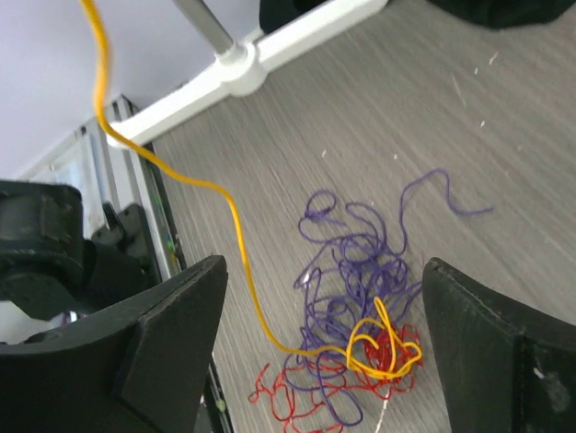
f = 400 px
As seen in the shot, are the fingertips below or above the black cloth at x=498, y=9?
Below
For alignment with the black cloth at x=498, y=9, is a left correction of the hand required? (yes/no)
No
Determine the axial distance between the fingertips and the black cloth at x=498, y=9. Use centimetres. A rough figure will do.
27
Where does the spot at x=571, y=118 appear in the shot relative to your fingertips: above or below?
Above
